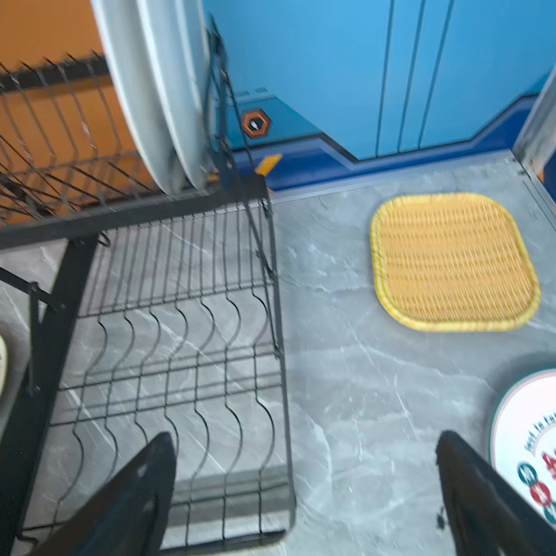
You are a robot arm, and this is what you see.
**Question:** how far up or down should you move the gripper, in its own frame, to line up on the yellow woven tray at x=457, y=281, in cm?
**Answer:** 10.9 centimetres down

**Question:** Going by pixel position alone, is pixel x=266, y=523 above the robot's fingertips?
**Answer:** No

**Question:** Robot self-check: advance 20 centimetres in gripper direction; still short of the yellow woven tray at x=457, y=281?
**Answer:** Yes

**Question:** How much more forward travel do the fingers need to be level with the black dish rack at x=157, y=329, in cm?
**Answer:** 29.1 centimetres

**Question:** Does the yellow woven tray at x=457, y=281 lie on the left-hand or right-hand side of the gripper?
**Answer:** Right

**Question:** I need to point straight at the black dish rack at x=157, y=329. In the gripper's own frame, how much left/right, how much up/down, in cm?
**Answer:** 21.1 centimetres to the left, 17.2 centimetres down

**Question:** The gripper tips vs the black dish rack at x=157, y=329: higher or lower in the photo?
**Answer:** Lower

